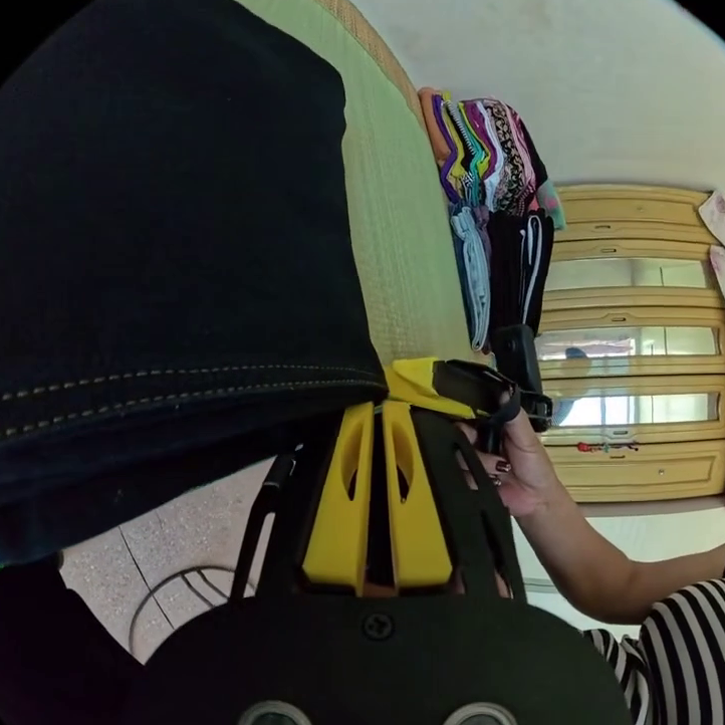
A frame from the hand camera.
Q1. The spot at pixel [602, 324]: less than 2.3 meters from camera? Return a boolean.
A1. True

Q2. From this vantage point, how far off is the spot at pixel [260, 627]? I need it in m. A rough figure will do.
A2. 0.04 meters

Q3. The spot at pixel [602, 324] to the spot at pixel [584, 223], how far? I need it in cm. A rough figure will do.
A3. 66 centimeters

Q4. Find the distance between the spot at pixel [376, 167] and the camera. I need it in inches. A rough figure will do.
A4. 16 inches

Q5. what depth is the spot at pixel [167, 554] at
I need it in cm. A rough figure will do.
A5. 50 centimeters

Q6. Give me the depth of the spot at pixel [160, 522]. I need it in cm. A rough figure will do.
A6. 51 centimeters

